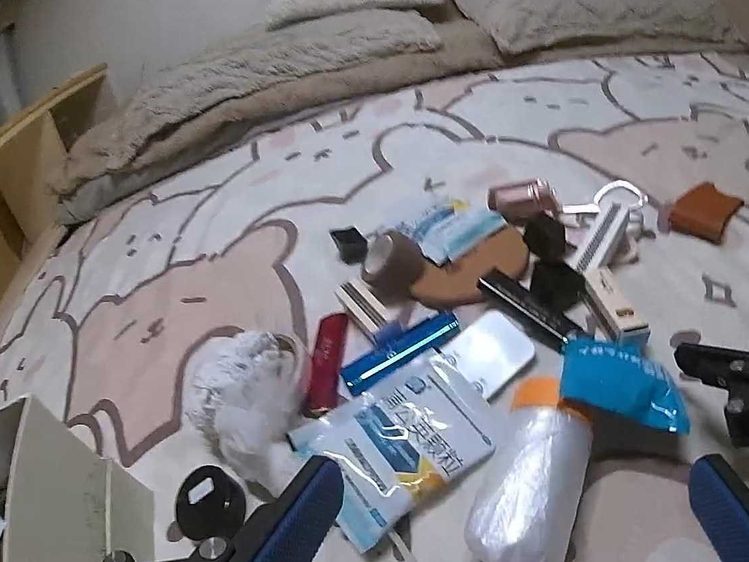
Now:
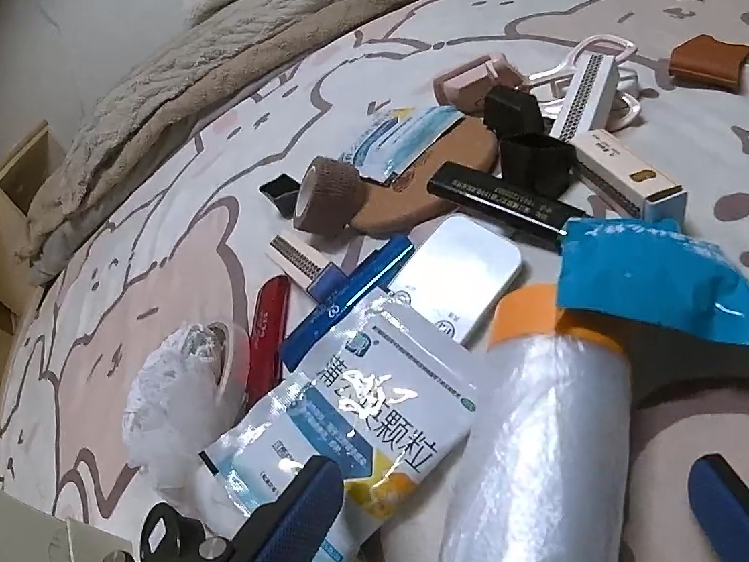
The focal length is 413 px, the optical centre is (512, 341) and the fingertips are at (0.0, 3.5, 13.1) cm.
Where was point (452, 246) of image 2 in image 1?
[489, 333]
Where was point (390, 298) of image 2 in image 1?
[441, 358]
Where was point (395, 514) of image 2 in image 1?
[425, 501]
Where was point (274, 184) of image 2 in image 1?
[343, 232]
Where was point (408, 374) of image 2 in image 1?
[449, 412]
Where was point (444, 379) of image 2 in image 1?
[472, 420]
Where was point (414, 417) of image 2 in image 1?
[450, 440]
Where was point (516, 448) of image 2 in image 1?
[527, 464]
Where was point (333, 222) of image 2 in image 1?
[396, 286]
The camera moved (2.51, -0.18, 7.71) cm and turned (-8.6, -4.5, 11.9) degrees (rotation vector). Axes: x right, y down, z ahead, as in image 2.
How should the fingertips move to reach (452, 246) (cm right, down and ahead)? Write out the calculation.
Match in image 1: (489, 333)
Lens distortion: small
Corrected for the turn = (489, 333) rotated by (8.6, 4.5, -11.9) degrees = (514, 272)
Shift in x = 514 - 452 = 62 px
Pixels from centre = 514 - 512 = 2 px
Depth = (focal length * move right - pixels from centre * move ahead) / shift = (413 * 2.51 - 2 * 7.71) / 62 = (1036.63 - 15.42) / 62 = 1021.21 / 62 = 16.5 cm
Right of the camera = (x - centre x) * depth / focal length = (452 - 512) * 16.5 / 413 = -2.4 cm
Down from the camera = (y - centre y) * depth / focal length = (246 - 341) * 16.5 / 413 = -3.8 cm
Offset = (right, down, depth) - fingertips = (-2.4, -3.8, 16.5) - (0.0, 3.5, 13.1) = (-2.4, -7.3, 3.4) cm
Would closing now pinch that exact spot? no
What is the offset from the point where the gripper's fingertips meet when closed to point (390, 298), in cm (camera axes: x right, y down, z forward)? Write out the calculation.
Match in image 1: (441, 358)
Lens distortion: small
Corrected for the turn = (441, 358) rotated by (8.6, 4.5, -11.9) degrees = (472, 307)
Shift in x = 472 - 390 = 82 px
Pixels from centre = 472 - 512 = -40 px
Depth = (focal length * move right - pixels from centre * move ahead) / shift = (413 * 2.51 - (-40) * 7.71) / 82 = (1036.63 - (-308.4)) / 82 = 1345.03 / 82 = 16.4 cm
Right of the camera = (x - centre x) * depth / focal length = (390 - 512) * 16.4 / 413 = -4.8 cm
Down from the camera = (y - centre y) * depth / focal length = (298 - 341) * 16.4 / 413 = -1.7 cm
Offset = (right, down, depth) - fingertips = (-4.8, -1.7, 16.4) - (0.0, 3.5, 13.1) = (-4.8, -5.2, 3.3) cm
Would closing now pinch that exact spot? no
